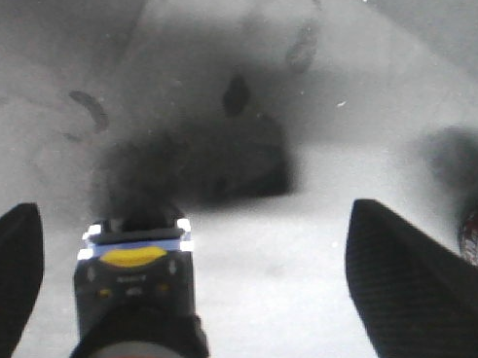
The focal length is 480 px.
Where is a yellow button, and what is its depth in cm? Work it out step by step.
Location: (122, 257)
Opposite edges: (100, 260), (165, 254)
Apparent size = sqrt((165 - 100)**2 + (260 - 254)**2) = 65 px
True size ~ 1.5 cm
Depth = focal length * true size / apparent size = 480 * 1.5 / 65 = 11.1 cm
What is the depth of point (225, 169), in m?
0.152
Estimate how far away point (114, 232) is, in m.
0.149
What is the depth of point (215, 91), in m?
0.148
